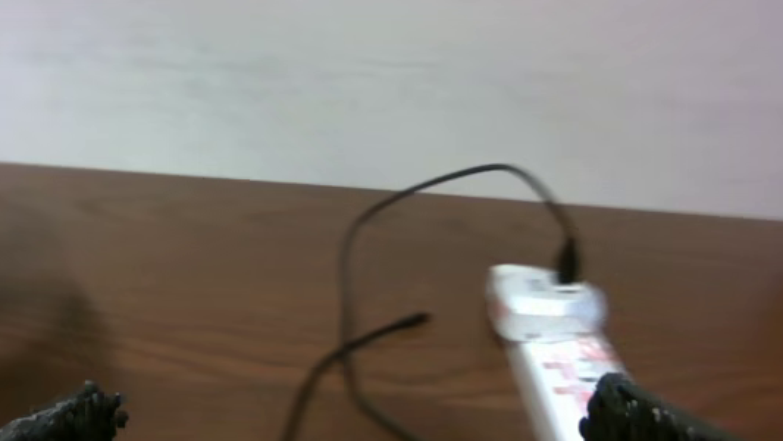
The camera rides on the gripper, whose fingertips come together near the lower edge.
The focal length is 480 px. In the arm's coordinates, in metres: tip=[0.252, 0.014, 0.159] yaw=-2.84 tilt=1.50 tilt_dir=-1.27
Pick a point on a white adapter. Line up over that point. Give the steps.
White adapter: pixel (547, 315)
Spot straight below the gripper: below the image
Error right in the image: about 0.145 m
Error up in the image: about 0.205 m
Image right, in the arm's axes = (cos(yaw), sin(yaw)) = (cos(-2.84), sin(-2.84)) = (-0.955, -0.297)
Image up, in the arm's axes = (-sin(yaw), cos(yaw)) = (0.297, -0.955)
Move = error right * image right + error up * image up = 0.145 * (-0.955, -0.297) + 0.205 * (0.297, -0.955) = (-0.078, -0.239) m
New position = tip + move = (0.252, 0.014) + (-0.078, -0.239) = (0.174, -0.225) m
Distance to move = sqrt((-0.078)^2 + (-0.239)^2) = 0.251 m
Lined up to begin with (within 0.02 m)? 0.251 >= 0.02, so no
